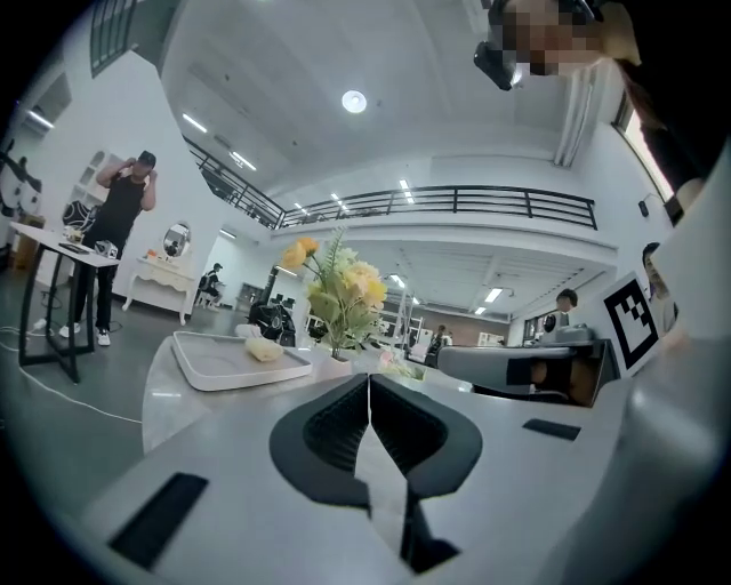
Judging by depth only, is the yellow flowers at pixel <337, 294> nearer to the viewer than point <390, 183>? True or false?
true
Judging by depth only, is point <500, 258> nearer to the viewer than point <378, 184>? True or false?
true
Judging by depth only, is point <448, 353> nearer to the viewer than point <256, 409>? True or false?
true
Judging by depth only, is point <390, 143> nearer to the viewer than point <273, 151>? True or false?
true
